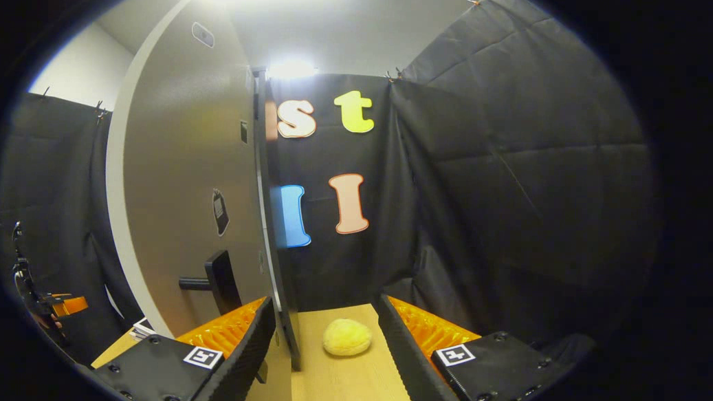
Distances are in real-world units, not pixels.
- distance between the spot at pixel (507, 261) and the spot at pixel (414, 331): 23.4 inches.
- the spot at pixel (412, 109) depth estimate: 35.0 inches.
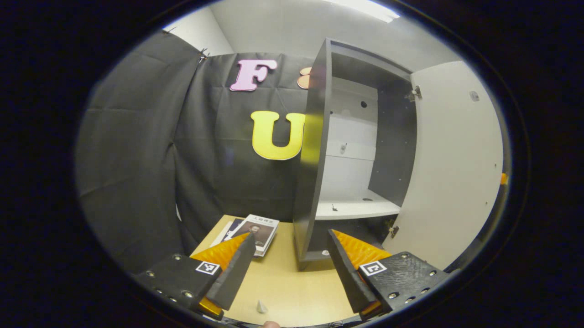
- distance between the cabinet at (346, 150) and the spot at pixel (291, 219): 23.2 inches.
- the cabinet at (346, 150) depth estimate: 25.2 inches.
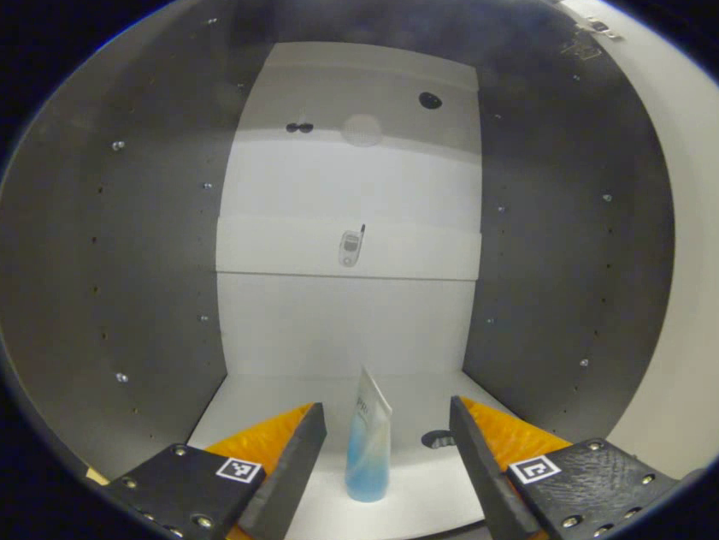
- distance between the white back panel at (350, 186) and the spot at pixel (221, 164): 6.7 inches.
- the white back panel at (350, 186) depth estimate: 12.8 inches.
